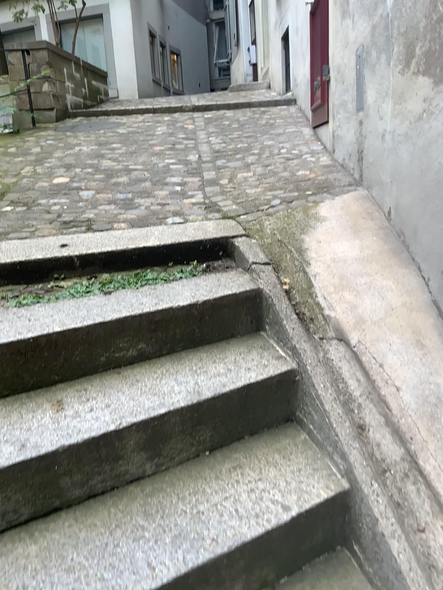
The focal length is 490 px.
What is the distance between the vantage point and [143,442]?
131cm

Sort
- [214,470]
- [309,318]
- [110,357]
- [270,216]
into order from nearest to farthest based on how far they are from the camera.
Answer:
[214,470] < [110,357] < [309,318] < [270,216]

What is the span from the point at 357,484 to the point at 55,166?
3.12 meters

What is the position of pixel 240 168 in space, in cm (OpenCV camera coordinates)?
(13, -79, 320)

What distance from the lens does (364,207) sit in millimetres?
2295

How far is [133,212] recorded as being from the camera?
2510mm

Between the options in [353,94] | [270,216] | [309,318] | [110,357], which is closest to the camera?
[110,357]

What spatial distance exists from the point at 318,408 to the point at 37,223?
167 centimetres

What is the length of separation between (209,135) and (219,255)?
2.47 m

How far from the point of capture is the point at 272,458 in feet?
4.46

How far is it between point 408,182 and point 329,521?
4.07 ft

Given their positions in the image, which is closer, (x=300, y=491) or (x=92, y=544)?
(x=92, y=544)

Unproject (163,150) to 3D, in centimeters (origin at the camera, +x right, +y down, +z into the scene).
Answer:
(-45, -110, 388)

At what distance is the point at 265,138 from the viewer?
4.00 meters

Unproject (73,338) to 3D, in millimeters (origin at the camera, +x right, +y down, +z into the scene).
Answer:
(-442, 152, 1477)

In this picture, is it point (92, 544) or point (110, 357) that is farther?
point (110, 357)

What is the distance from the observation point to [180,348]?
1656 mm

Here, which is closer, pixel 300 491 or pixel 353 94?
pixel 300 491

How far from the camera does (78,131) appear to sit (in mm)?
4855

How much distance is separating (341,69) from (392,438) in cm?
242

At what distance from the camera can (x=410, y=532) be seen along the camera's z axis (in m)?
1.18

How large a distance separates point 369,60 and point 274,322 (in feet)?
4.71

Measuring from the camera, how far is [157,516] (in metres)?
1.16
